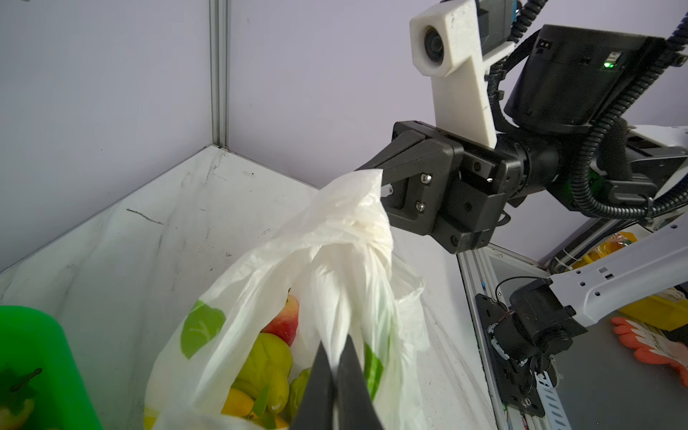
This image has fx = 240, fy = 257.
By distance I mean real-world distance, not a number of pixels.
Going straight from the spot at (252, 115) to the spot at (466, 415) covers 28.8 in.
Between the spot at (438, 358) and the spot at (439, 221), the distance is 13.1 in.
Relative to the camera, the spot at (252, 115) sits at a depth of 25.5 in.
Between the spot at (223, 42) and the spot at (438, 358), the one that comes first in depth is the spot at (438, 358).
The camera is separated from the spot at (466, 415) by 14.0 in.
